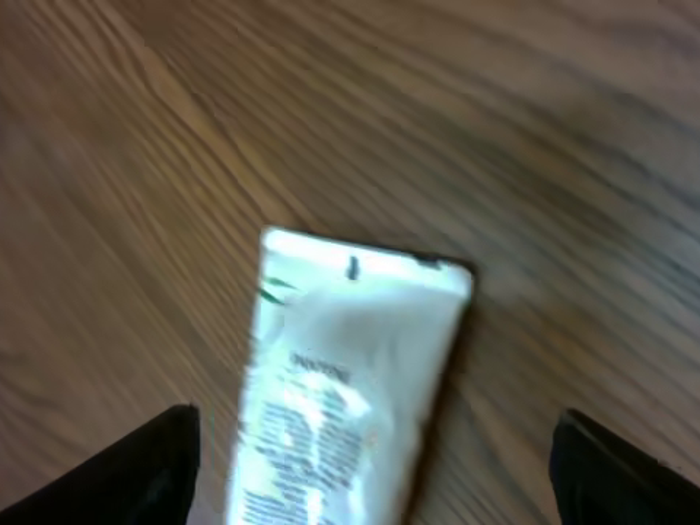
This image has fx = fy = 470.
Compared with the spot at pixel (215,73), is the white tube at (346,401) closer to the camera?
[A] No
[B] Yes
[B] Yes
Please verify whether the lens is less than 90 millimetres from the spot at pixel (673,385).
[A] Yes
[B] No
[B] No
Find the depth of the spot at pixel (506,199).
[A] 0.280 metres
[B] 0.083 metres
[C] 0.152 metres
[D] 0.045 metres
[C] 0.152 metres
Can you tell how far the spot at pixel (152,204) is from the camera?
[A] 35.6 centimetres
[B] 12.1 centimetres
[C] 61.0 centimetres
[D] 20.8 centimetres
[D] 20.8 centimetres
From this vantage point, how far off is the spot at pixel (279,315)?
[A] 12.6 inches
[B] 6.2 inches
[B] 6.2 inches
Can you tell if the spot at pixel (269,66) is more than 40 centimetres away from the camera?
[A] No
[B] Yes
[A] No
